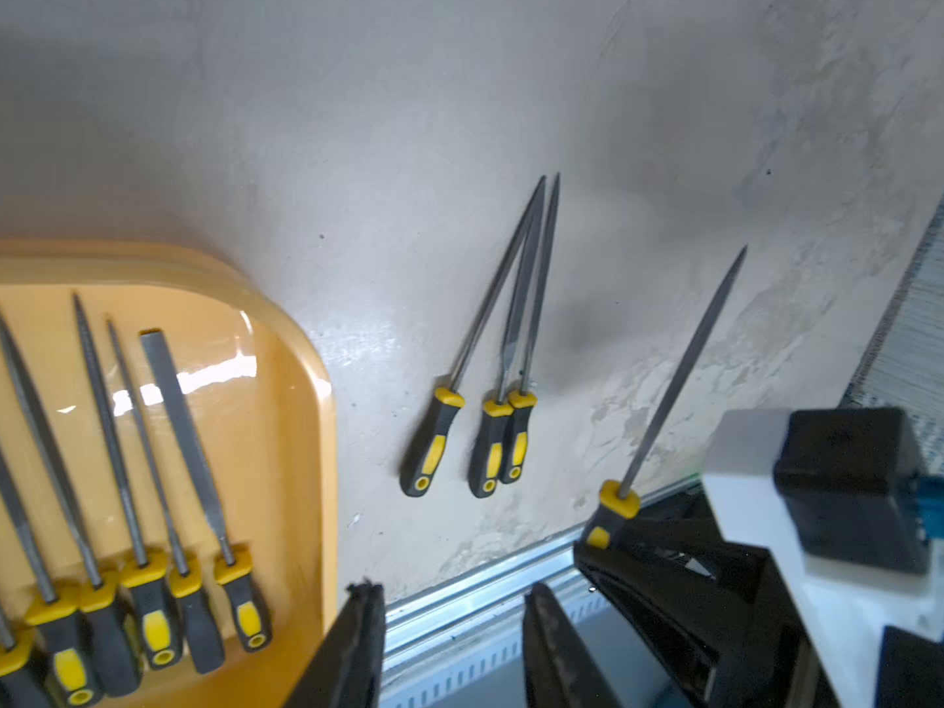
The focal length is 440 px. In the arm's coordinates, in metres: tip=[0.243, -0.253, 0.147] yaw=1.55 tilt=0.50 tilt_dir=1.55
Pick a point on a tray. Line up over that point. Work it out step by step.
Tray: pixel (259, 386)
Going straight down, the gripper lands at: (317, 352)
Offset right in the image ≈ -0.027 m
Offset up in the image ≈ -0.009 m
Image right, in the arm's axes = (cos(yaw), sin(yaw)) = (cos(1.55), sin(1.55)) = (0.021, 1.000)
Image up, in the arm's axes = (-sin(yaw), cos(yaw)) = (-1.000, 0.021)
Move = offset right × image right + offset up × image up = -0.027 × (0.021, 1.000) + (-0.009) × (-1.000, 0.021) = (0.008, -0.027) m
Target = tip + move = (0.243, -0.253) + (0.008, -0.027) = (0.251, -0.280) m
Length of the move = √(0.008² + (-0.027)²) = 0.028 m
Lined up already (within 0.02 m)? 0.028 ≥ 0.02, so no
